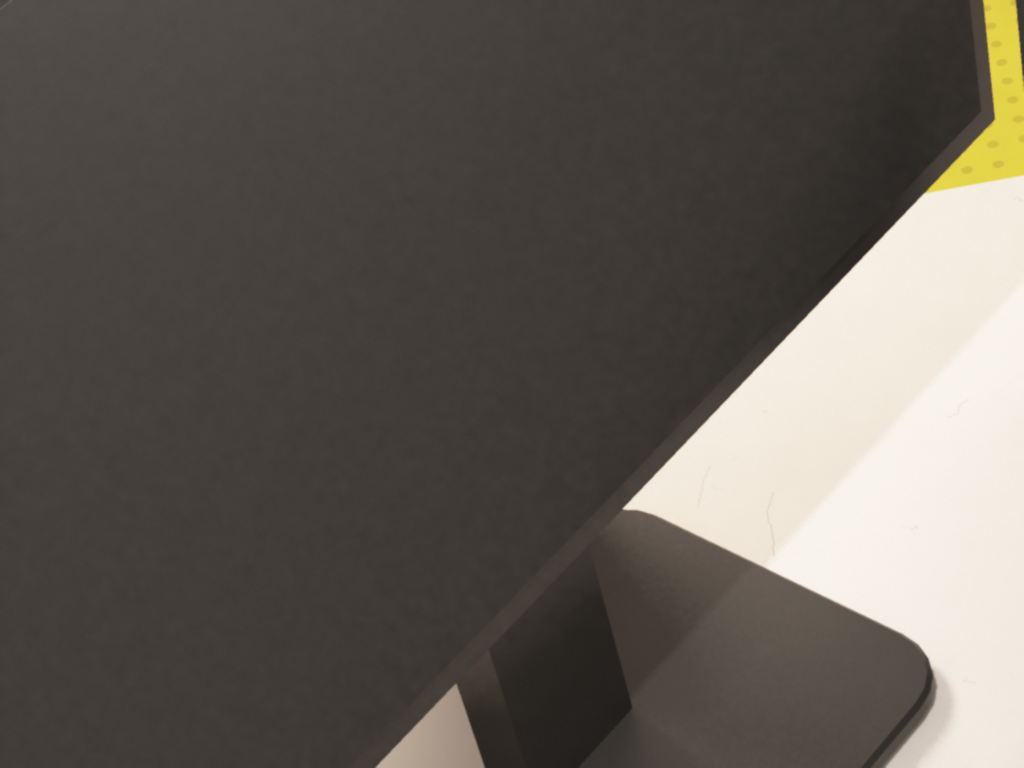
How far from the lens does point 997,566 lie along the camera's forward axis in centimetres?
105.4

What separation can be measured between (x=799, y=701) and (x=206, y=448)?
1.058ft

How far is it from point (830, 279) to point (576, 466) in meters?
0.144

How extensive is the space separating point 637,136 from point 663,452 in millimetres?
132

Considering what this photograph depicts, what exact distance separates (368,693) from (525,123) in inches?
7.46

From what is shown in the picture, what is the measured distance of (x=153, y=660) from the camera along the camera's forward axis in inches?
31.09

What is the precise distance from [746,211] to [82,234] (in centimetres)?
30.7

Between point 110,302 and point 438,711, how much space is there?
1.183 ft

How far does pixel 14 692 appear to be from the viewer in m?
0.750

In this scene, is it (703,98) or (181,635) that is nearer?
(181,635)

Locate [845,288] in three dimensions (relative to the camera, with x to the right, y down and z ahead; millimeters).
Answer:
(143, -41, 1179)

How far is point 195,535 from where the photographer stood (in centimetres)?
78.4

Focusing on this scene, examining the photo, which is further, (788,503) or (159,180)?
(788,503)

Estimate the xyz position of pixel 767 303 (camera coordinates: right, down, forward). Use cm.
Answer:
(9.1, -2.9, 97.9)

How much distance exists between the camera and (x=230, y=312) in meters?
0.762

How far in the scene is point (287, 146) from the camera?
75.6 centimetres

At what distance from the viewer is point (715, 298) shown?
37.46 inches

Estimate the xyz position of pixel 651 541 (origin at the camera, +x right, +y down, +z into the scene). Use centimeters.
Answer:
(5.5, 6.2, 108.5)

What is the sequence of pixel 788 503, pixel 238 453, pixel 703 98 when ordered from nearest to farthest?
pixel 238 453, pixel 703 98, pixel 788 503

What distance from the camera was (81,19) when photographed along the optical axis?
0.681m

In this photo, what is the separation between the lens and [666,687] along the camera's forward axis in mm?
1031

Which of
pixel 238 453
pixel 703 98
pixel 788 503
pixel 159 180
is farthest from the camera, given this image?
pixel 788 503

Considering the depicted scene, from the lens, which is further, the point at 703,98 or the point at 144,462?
the point at 703,98
